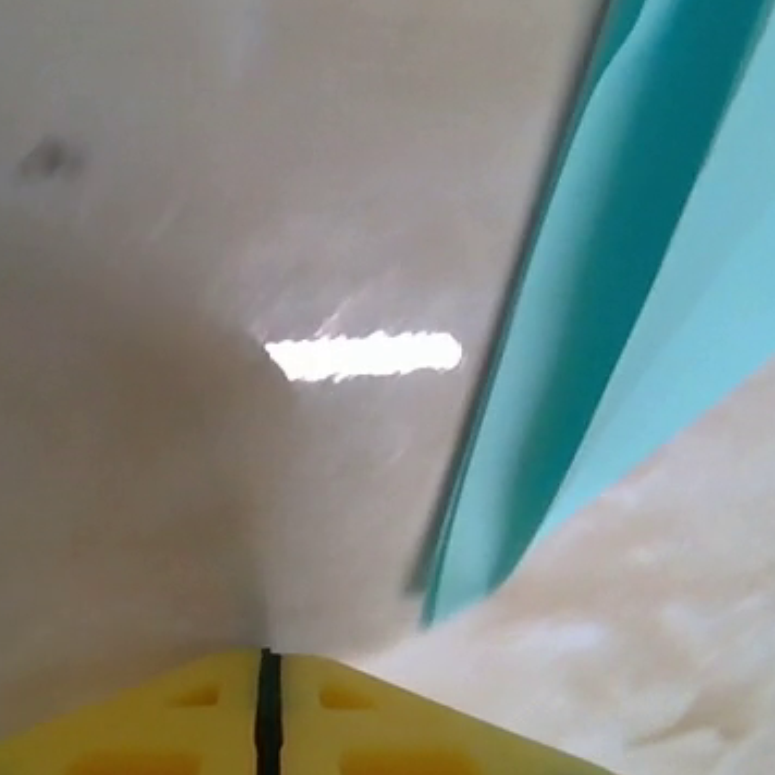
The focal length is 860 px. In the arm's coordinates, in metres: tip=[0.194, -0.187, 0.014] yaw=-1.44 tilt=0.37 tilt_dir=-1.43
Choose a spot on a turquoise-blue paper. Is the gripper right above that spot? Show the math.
Turquoise-blue paper: pixel (773, 133)
Where the gripper would land: (259, 671)
Offset right in the image ≈ 0.056 m
Offset up in the image ≈ 0.057 m
Image right, in the arm's axes = (cos(yaw), sin(yaw)) = (cos(-1.44), sin(-1.44)) = (0.130, -0.991)
Image up, in the arm's axes = (-sin(yaw), cos(yaw)) = (0.991, 0.130)
Move = offset right × image right + offset up × image up = 0.056 × (0.130, -0.991) + 0.057 × (0.991, 0.130) = (0.064, -0.048) m
Target = tip + move = (0.194, -0.187) + (0.064, -0.048) = (0.258, -0.235) m
Length of the move = √(0.064² + (-0.048)²) = 0.080 m
Lined up (within 0.02 m)? 0.080 ≥ 0.02, so no
